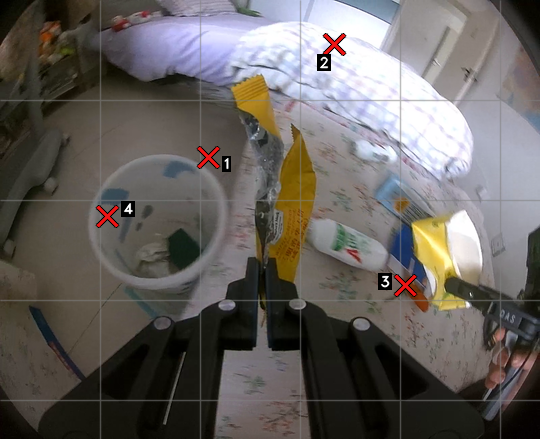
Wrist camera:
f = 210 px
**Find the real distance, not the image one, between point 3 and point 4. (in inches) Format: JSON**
{"estimate_in": 16.7}

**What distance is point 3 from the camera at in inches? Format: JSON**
{"estimate_in": 8.9}

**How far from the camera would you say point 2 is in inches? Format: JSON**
{"estimate_in": 15.7}

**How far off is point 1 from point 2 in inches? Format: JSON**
{"estimate_in": 21.8}

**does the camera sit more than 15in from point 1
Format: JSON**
{"estimate": true}

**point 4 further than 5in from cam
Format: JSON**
{"estimate": true}

